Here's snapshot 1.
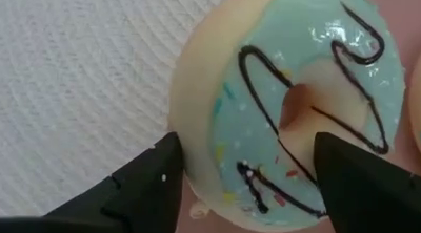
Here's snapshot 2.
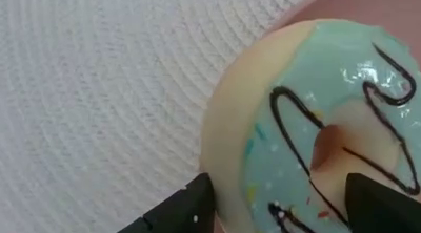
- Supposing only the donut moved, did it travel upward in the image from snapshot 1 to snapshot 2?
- No
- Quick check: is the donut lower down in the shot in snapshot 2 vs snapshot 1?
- Yes
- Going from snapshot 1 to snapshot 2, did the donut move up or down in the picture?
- Down
